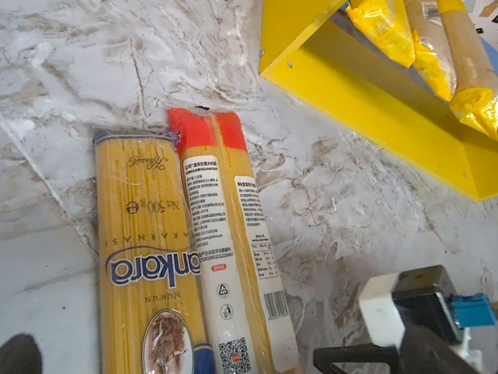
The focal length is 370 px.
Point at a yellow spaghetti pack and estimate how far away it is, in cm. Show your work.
Pixel: (159, 357)
Edge pixels: (99, 297), (199, 290)
Size in the image = √((199 - 99)² + (297 - 290)²) = 100 px
Physical size ≈ 7.5 cm
Depth = focal length · physical size / size in the image = 370 · 7.5 / 100 = 27.8 cm
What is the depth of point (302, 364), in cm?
34.8
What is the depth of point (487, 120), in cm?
42.5
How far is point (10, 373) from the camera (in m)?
0.081
